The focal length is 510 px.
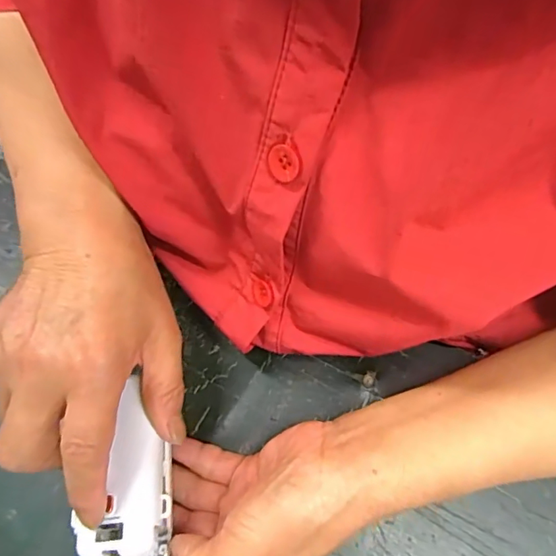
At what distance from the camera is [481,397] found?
233mm

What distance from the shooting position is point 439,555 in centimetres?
27.5

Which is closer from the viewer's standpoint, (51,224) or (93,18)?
(93,18)

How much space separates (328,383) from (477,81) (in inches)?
8.39

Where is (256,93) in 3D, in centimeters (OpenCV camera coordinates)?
(-0.7, -6.9, 20.1)

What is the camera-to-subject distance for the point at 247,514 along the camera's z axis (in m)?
0.222

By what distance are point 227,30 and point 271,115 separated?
32mm

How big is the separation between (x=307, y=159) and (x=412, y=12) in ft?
0.207

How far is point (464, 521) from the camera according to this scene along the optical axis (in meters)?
0.285

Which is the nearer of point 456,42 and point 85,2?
point 456,42

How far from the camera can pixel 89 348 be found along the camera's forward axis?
23.3 centimetres

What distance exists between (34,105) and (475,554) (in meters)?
0.341

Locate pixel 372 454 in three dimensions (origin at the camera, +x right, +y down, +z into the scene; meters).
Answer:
(0.044, 0.081, 0.226)

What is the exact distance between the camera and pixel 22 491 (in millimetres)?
307

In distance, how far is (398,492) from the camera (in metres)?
0.220

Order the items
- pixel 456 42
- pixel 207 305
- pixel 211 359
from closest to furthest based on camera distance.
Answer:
pixel 456 42 < pixel 207 305 < pixel 211 359

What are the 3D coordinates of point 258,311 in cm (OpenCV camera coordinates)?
(-1.0, 1.9, 28.0)

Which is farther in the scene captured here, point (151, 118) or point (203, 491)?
point (203, 491)

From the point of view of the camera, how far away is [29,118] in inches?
11.10

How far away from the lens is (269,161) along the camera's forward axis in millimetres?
214

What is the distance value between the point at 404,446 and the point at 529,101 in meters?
0.152

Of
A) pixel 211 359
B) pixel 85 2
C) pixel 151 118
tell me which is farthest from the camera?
pixel 211 359

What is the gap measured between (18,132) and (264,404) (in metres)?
0.205
